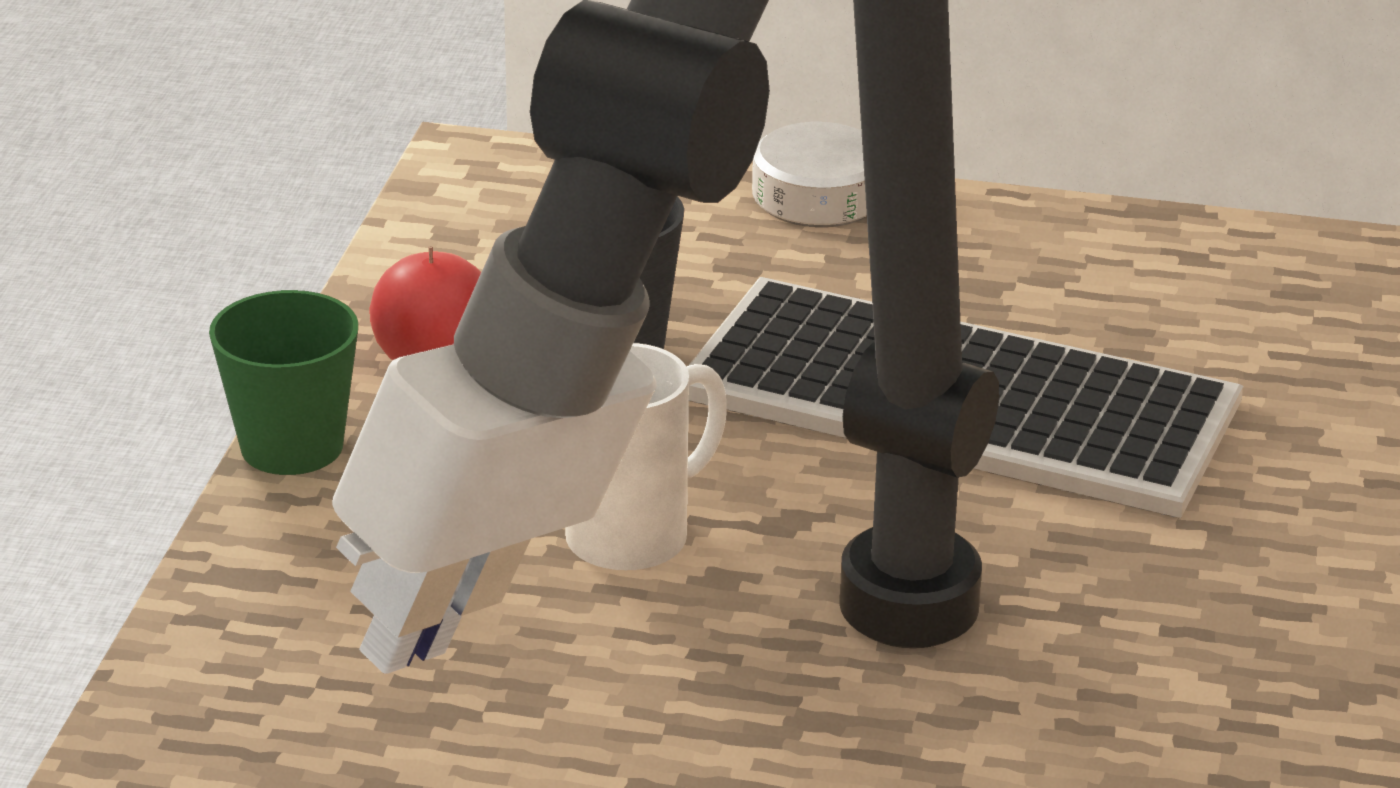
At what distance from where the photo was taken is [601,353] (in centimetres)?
107.0

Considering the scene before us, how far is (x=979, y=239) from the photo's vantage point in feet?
6.461

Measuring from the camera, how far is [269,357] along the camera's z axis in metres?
1.762

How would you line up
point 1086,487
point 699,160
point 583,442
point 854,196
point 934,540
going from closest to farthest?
1. point 699,160
2. point 583,442
3. point 934,540
4. point 1086,487
5. point 854,196

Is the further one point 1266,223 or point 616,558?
point 1266,223

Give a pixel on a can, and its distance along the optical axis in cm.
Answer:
[811, 174], 196.5 cm

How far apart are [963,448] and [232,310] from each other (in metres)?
0.438

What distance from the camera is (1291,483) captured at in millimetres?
1743

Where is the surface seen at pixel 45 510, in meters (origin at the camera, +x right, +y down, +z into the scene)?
(-0.630, 0.112, 3.016)

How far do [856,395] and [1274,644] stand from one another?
10.30 inches

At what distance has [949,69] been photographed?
4.665 ft

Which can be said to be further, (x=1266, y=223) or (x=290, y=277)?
(x=290, y=277)

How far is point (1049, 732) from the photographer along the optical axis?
5.099ft

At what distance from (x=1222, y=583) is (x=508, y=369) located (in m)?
0.693

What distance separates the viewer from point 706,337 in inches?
73.45

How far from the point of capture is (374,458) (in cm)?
107.8

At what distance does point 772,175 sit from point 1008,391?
263 millimetres

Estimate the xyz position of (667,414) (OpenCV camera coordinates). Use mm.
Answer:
(-17, 11, 1622)
